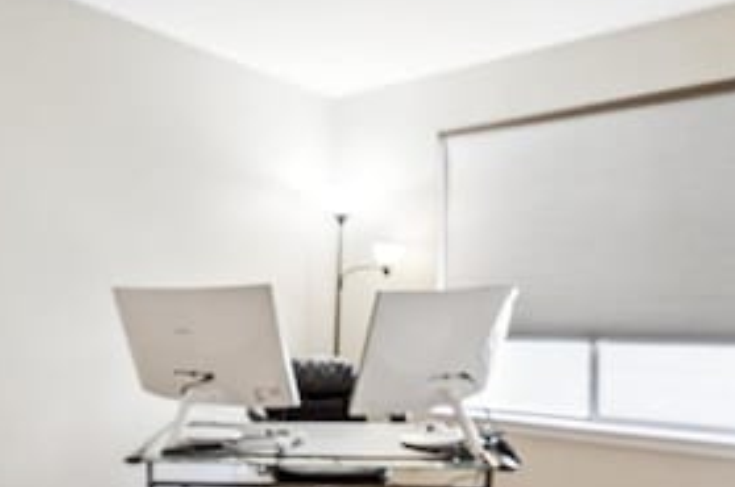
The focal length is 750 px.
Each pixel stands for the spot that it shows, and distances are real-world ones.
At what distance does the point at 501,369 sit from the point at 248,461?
2.19 metres

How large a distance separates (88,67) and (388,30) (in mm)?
1385

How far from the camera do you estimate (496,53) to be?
4040mm

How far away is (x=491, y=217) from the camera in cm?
407

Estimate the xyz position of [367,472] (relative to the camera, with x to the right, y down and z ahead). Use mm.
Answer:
(-7, 765, 2416)

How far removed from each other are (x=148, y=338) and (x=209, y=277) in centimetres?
166

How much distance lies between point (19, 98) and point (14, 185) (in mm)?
355

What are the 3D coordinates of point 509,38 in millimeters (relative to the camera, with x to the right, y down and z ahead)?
(641, -941, 3828)

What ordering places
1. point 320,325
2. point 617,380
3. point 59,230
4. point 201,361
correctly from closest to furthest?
point 201,361 < point 59,230 < point 617,380 < point 320,325

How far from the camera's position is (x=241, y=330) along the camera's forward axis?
2.05 metres

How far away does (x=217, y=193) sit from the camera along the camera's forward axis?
3.88m

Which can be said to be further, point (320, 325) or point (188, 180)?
point (320, 325)

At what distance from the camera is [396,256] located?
413 centimetres

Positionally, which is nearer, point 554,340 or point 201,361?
point 201,361

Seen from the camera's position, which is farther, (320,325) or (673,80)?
(320,325)

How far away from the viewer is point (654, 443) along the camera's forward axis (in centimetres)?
340

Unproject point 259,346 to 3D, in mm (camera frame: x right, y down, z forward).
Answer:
(-309, 292, 2053)

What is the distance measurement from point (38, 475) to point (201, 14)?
7.00 feet

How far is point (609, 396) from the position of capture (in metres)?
3.68

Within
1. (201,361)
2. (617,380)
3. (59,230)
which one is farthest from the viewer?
(617,380)

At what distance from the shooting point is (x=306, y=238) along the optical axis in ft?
14.6

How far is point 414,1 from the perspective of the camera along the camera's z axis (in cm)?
339

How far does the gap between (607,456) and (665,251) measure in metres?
0.97
